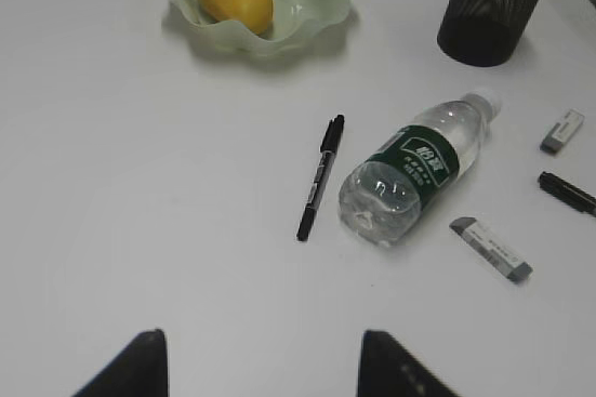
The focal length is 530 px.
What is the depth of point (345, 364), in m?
0.353
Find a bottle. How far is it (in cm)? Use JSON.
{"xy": [385, 194], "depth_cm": 38.0}
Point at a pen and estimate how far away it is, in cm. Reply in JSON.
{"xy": [330, 143], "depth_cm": 46.0}
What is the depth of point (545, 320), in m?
0.374
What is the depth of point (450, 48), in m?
0.543
